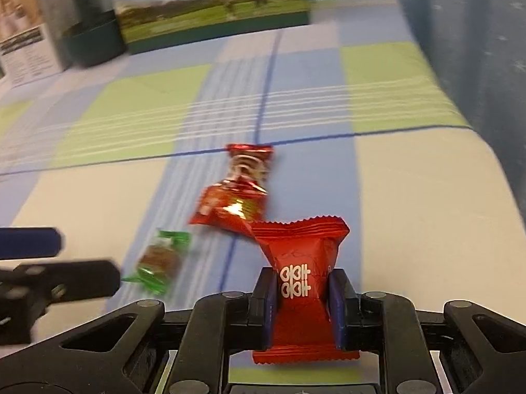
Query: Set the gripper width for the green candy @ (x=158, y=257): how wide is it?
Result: 2.3 cm.
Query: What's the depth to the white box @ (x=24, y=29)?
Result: 48.3 cm.
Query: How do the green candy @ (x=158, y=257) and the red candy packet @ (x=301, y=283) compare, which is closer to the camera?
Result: The red candy packet.
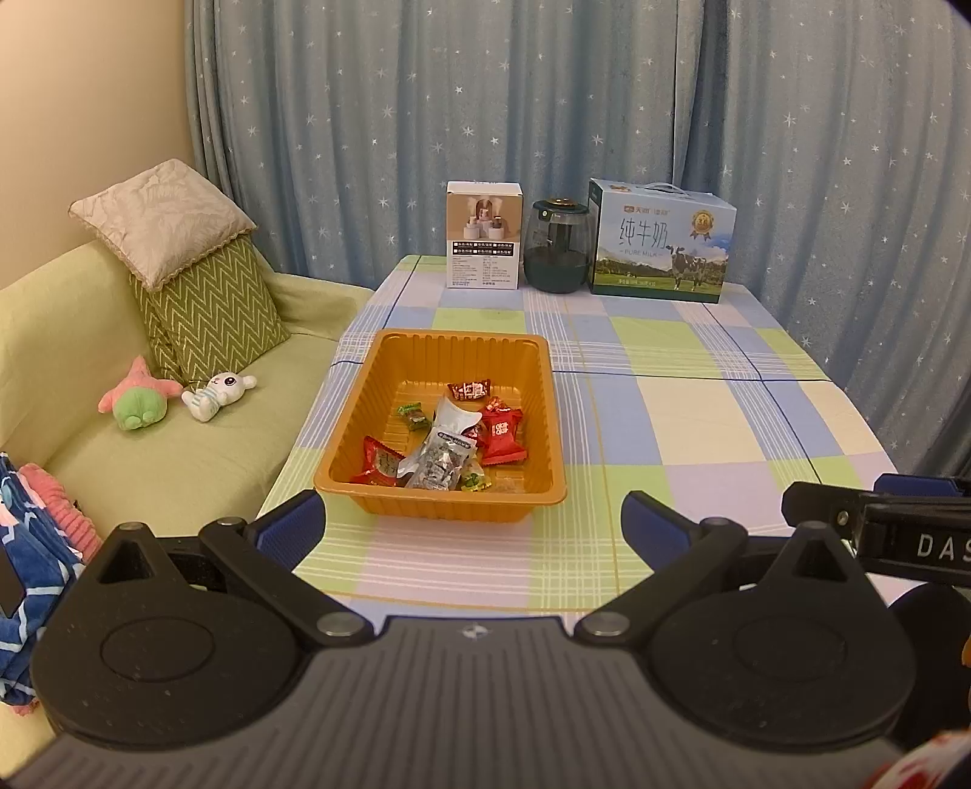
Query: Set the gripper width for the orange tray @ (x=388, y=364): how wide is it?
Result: 21.6 cm.
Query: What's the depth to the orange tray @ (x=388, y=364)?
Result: 56.5 cm.
